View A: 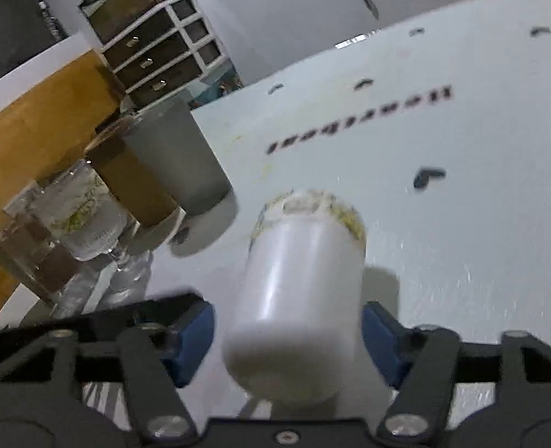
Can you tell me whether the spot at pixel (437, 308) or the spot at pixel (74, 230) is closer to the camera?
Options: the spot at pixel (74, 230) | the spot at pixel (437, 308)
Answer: the spot at pixel (437, 308)
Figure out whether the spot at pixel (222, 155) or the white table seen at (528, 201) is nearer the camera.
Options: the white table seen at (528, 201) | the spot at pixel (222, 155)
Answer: the white table seen at (528, 201)
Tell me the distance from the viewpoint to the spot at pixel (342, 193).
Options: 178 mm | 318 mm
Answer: 318 mm
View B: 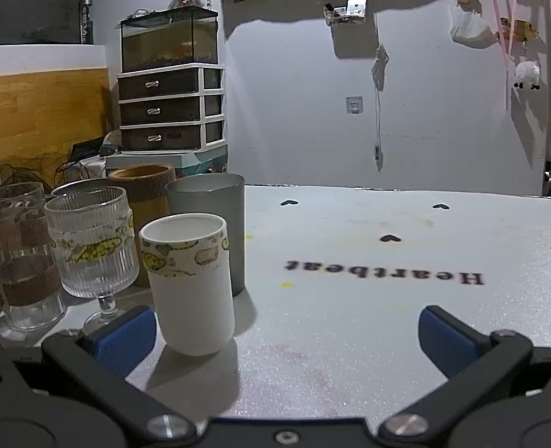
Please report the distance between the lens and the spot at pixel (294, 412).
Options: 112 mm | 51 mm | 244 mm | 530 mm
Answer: 244 mm
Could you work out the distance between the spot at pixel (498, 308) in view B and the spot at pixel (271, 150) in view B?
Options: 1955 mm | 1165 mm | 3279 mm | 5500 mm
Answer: 1165 mm
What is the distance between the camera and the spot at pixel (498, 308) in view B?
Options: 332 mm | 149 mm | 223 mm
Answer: 332 mm
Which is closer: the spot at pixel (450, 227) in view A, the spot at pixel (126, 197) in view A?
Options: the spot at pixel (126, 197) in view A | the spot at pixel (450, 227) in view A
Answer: the spot at pixel (450, 227) in view A
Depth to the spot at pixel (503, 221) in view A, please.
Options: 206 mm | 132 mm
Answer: 206 mm
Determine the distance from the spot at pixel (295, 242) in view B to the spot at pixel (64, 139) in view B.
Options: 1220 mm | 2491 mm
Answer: 1220 mm
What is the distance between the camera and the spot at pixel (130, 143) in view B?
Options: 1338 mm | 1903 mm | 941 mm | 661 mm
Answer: 1338 mm
